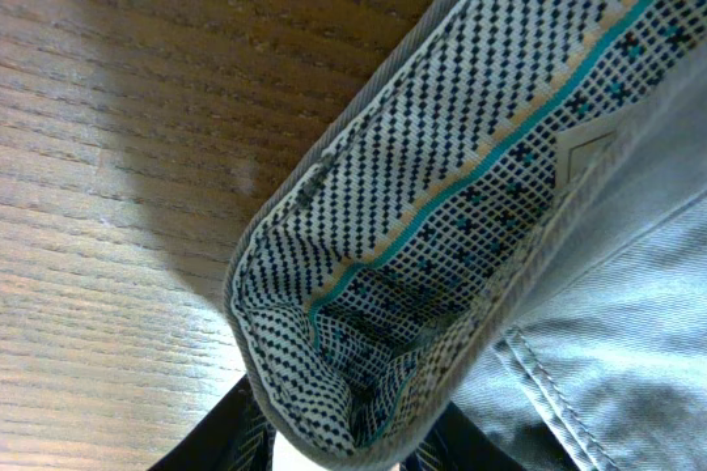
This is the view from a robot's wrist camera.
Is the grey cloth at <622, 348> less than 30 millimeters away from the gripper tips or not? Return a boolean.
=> false
